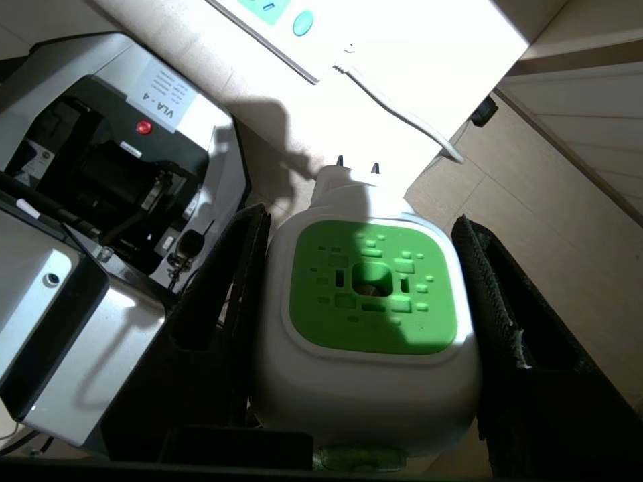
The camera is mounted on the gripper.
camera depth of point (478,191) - 118.4 cm
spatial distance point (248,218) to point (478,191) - 117.7 cm
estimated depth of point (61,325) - 34.4 cm
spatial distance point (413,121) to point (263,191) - 75.0 cm
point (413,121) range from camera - 37.4 cm
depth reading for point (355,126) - 37.8 cm
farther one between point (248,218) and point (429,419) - point (248,218)
